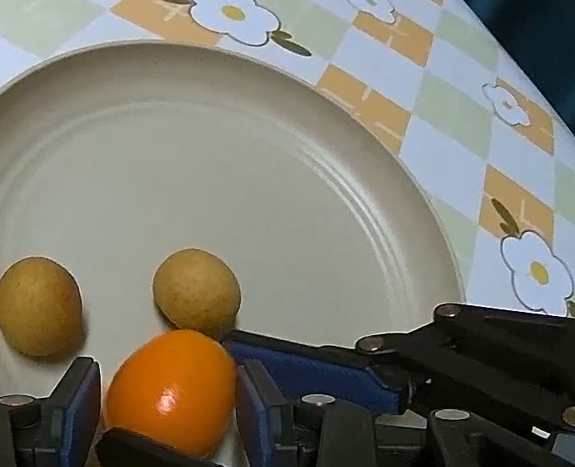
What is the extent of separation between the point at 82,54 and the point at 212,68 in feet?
0.19

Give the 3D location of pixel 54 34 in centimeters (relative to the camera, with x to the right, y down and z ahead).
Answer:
(-10.7, -9.5, 26.7)

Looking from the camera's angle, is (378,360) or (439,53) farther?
(439,53)

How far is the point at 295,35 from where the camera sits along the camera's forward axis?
0.35 m

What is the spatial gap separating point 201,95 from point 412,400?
159mm

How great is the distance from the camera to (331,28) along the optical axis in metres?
0.37

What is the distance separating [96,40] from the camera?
276 millimetres

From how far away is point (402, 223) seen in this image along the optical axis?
0.865ft

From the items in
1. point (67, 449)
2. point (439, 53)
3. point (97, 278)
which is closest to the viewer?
point (67, 449)

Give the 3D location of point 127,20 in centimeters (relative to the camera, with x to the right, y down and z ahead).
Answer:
(-7.8, -10.9, 29.4)

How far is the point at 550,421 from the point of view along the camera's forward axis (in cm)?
13.0

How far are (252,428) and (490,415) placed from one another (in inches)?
2.41

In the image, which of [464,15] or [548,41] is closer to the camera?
[464,15]

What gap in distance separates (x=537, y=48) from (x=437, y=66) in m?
0.25

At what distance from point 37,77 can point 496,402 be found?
0.19 meters

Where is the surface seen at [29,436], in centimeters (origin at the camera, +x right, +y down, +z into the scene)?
(-4.5, 3.7, 10.0)

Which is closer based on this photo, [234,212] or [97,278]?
[97,278]

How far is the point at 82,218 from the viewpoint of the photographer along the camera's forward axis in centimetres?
21.0

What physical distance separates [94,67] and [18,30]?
2.48 inches

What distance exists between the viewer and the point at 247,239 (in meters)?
0.24

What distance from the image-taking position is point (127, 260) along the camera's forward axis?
21.1cm

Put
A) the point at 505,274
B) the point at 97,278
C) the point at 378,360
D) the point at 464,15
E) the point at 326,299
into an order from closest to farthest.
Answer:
1. the point at 378,360
2. the point at 97,278
3. the point at 326,299
4. the point at 505,274
5. the point at 464,15

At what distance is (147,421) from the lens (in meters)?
0.15
